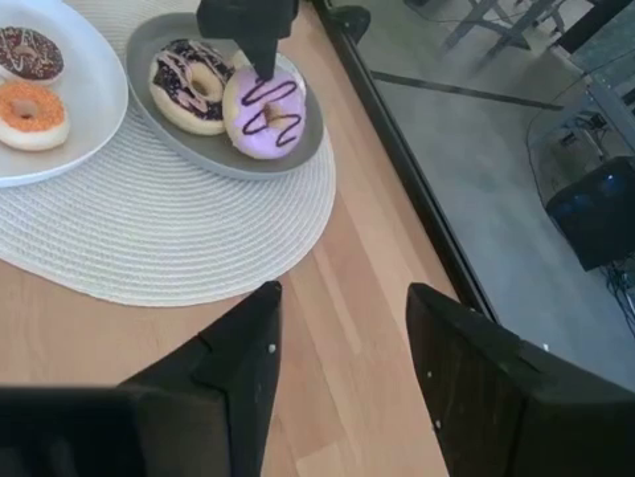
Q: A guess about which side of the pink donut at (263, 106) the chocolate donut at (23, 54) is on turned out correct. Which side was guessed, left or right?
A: left
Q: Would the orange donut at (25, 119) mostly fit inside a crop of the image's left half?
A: yes
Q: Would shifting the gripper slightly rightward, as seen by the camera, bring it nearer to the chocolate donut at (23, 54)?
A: no
